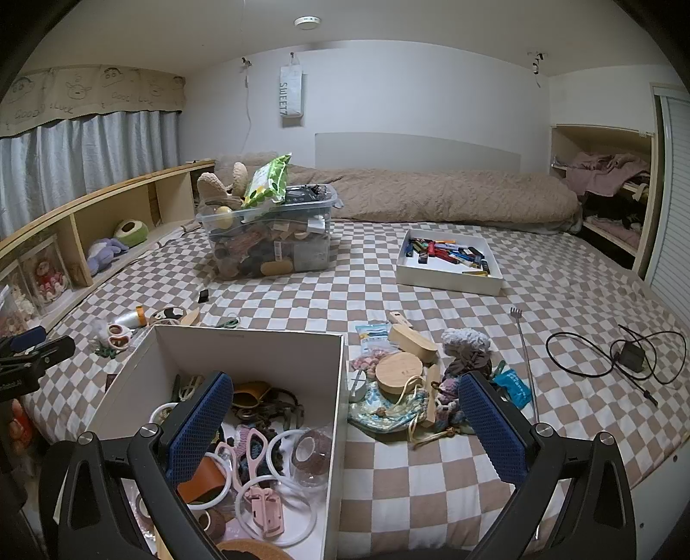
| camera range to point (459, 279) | 59.5 cm |
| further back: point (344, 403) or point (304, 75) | point (304, 75) |
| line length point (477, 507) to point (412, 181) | 117.1 cm |
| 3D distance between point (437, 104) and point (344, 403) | 147.3 cm |
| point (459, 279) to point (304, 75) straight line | 132.0 cm |
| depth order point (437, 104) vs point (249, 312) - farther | point (437, 104) |
